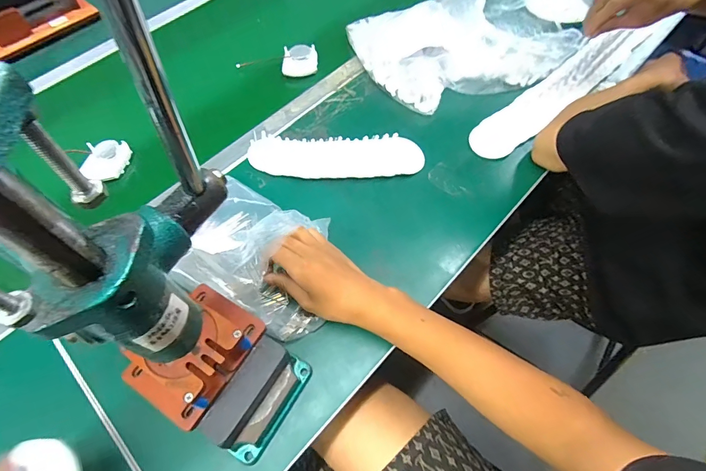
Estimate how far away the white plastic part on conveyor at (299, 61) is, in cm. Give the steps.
Edges: (282, 61), (318, 61)
Actual size ≈ 6.4 cm
Apparent size = 318 − 282 = 36 px
Focal length ≈ 370 px
Depth = focal length × actual size / apparent size = 370 × 6.4 / 36 = 65.8 cm
